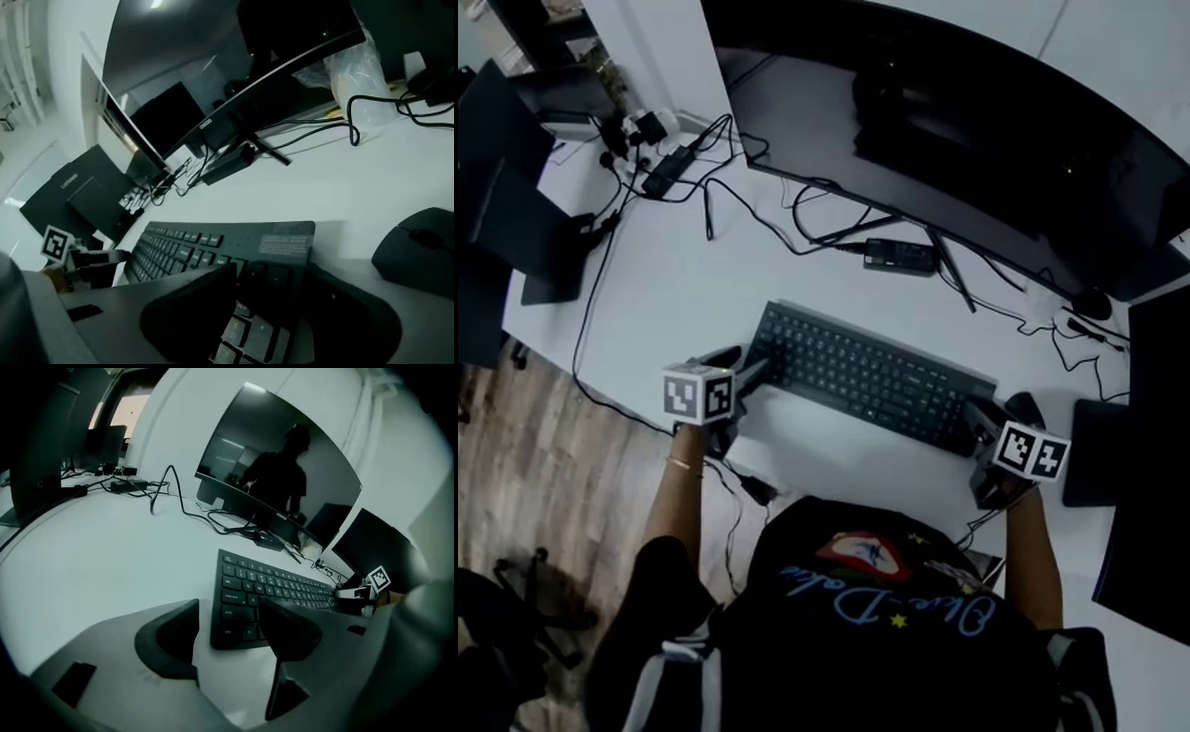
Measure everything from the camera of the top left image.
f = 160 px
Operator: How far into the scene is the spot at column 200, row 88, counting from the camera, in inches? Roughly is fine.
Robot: Estimated at 12 inches.
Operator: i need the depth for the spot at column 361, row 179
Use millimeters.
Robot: I'd estimate 119 millimeters.
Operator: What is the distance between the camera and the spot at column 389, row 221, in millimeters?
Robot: Roughly 78 millimeters from the viewpoint.
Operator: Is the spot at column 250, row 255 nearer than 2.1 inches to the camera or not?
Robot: No.
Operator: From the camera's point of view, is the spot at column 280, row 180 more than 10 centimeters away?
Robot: Yes.
